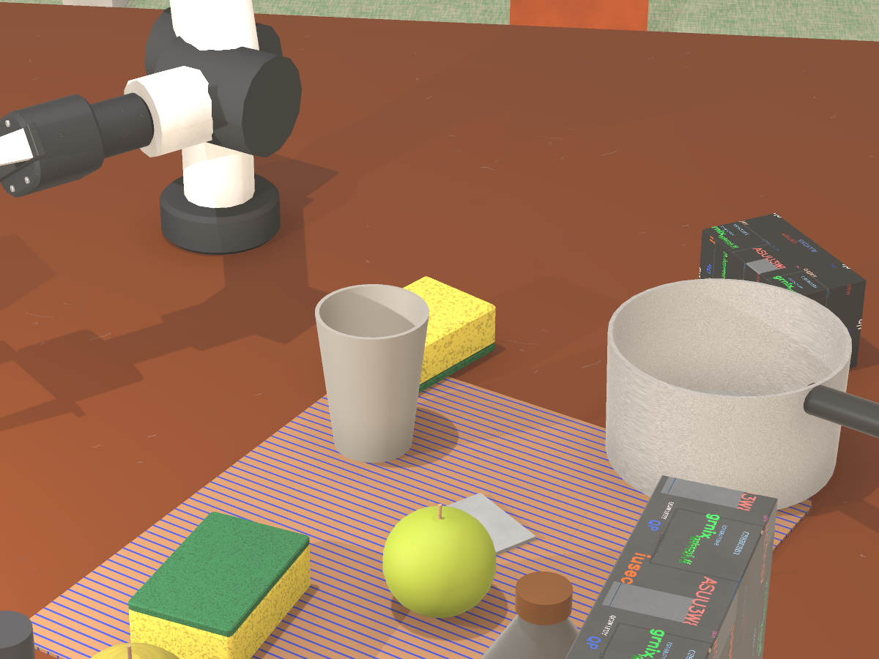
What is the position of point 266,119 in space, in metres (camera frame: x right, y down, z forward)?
(-0.127, -0.154, 1.706)

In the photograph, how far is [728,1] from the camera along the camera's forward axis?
181.17 inches

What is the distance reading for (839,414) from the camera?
154.0 centimetres

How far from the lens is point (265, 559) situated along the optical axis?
58.26 inches

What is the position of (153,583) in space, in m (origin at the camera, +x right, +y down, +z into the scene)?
(-0.179, 0.159, 1.456)

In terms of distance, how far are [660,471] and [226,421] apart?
327mm

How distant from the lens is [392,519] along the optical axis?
1590 millimetres

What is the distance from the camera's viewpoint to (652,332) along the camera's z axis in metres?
1.70

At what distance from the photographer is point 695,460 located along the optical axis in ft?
5.19

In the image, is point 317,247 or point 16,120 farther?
point 317,247

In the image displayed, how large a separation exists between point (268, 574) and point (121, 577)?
0.393 ft

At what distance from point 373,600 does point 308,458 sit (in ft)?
0.58

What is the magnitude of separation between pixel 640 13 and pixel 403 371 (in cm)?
263.2

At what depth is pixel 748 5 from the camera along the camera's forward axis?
15.033 ft

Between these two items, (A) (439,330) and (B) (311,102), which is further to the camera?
(B) (311,102)

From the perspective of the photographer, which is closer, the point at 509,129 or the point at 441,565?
the point at 441,565

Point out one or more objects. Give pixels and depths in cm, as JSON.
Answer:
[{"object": "sponge", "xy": [222, 589], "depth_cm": 145.1}, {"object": "pot", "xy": [731, 360], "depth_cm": 172.5}]

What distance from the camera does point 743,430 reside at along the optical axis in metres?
1.56
